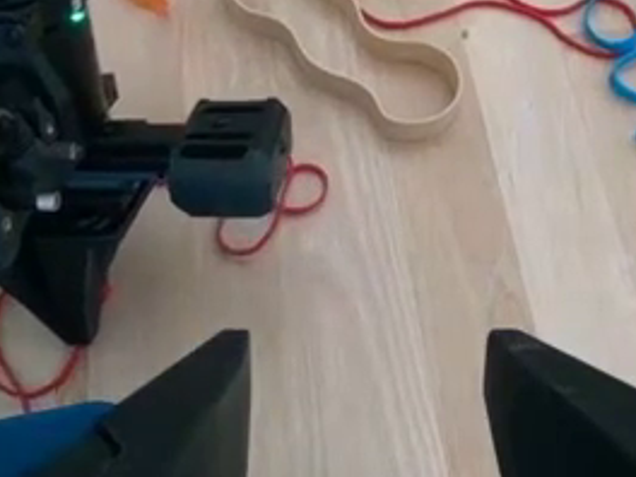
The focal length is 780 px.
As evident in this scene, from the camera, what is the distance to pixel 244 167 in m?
0.25

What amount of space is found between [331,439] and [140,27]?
22.4 cm

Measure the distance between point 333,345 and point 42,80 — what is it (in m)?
0.16

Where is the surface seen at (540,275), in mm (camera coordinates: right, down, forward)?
(96, 16, 340)

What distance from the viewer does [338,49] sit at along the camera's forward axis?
38.4cm

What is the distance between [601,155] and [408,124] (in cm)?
9.0

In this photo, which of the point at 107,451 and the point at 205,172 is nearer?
the point at 107,451

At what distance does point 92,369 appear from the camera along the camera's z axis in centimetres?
32.0

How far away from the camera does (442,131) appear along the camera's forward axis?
36.6 cm

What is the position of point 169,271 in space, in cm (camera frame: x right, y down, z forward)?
(-6.5, 1.4, 33.8)

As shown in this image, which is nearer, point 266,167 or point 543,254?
point 266,167

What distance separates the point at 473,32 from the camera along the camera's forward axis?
0.39 meters

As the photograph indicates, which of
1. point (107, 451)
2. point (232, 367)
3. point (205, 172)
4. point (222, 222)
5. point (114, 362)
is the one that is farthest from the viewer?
point (222, 222)

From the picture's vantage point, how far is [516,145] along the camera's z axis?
36.5 centimetres

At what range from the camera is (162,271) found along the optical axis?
1.107 ft

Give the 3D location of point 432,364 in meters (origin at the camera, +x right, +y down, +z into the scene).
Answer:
(0.046, 0.052, 0.323)

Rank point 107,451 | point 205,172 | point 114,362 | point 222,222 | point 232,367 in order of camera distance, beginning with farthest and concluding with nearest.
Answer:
point 222,222, point 114,362, point 205,172, point 232,367, point 107,451

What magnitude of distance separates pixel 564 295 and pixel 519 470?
25.5cm

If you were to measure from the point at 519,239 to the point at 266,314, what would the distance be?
4.56 inches

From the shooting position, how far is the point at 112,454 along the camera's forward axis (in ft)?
0.22

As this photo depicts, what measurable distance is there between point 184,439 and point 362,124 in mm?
309

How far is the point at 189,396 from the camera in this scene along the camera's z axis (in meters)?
0.08

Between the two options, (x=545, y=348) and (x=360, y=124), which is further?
(x=360, y=124)
